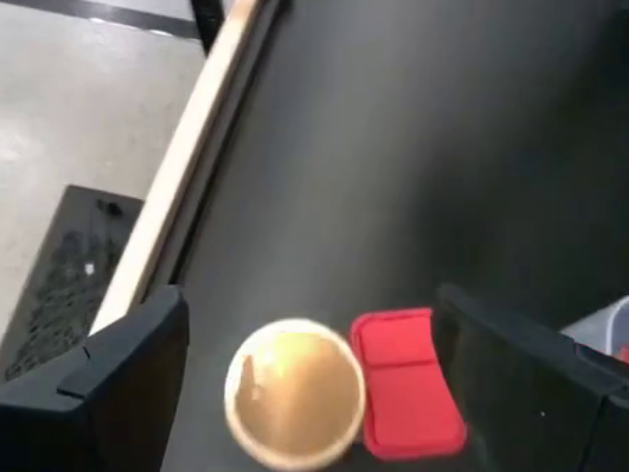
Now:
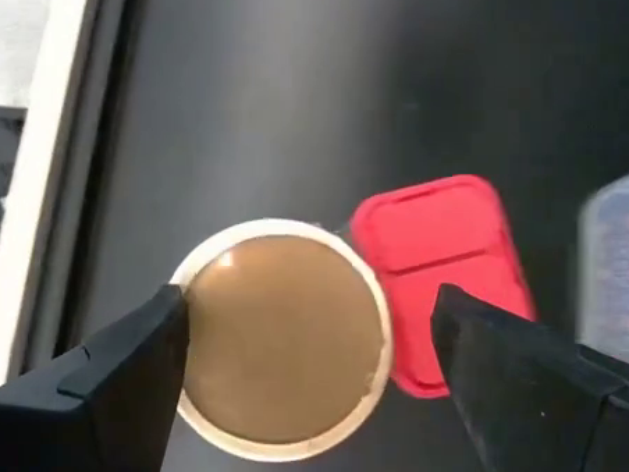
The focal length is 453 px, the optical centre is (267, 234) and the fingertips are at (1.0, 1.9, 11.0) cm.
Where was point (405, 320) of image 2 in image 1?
[376, 399]
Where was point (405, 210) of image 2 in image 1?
[387, 326]
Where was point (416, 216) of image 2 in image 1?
[394, 331]
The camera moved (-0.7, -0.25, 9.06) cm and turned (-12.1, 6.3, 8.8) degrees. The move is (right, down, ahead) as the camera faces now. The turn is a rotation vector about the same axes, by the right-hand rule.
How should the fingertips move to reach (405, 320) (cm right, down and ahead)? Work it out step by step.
Match in image 1: (376, 399)
Lens distortion: small
Without the rotation = (376, 399) rotated by (12.1, -6.3, -8.8) degrees = (336, 282)
Disparity in x = 336 - 405 = -69 px
Pixels from centre = 336 - 267 = 69 px
Depth = (focal length · move right - pixels from centre · move ahead) / disparity = (453 · (-0.7) - 69 · 9.06) / (-69) = (-317.1 - 625.14) / (-69) = -942.24 / (-69) = 13.7 cm
Right of the camera = (x - centre x) · depth / focal length = (405 - 267) · 13.7 / 453 = 4.2 cm
Down from the camera = (y - centre y) · depth / focal length = (320 - 234) · 13.7 / 453 = 2.6 cm
From the fingertips = (right, down, depth) - fingertips = (4.2, 2.6, 13.7) - (1.0, 1.9, 11.0) = (3.2, 0.7, 2.7) cm
Would the fingertips close on that exact spot? no
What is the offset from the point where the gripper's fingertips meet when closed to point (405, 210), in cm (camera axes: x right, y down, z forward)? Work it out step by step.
Match in image 1: (387, 326)
Lens distortion: small
Without the rotation = (387, 326) rotated by (12.1, -6.3, -8.8) degrees = (338, 214)
Disparity in x = 338 - 405 = -67 px
Pixels from centre = 338 - 267 = 71 px
Depth = (focal length · move right - pixels from centre · move ahead) / disparity = (453 · (-0.7) - 71 · 9.06) / (-67) = (-317.1 - 643.26) / (-67) = -960.36 / (-67) = 14.3 cm
Right of the camera = (x - centre x) · depth / focal length = (405 - 267) · 14.3 / 453 = 4.4 cm
Down from the camera = (y - centre y) · depth / focal length = (210 - 234) · 14.3 / 453 = -0.8 cm
From the fingertips = (right, down, depth) - fingertips = (4.4, -0.8, 14.3) - (1.0, 1.9, 11.0) = (3.4, -2.7, 3.3) cm
Would the fingertips close on that exact spot? no
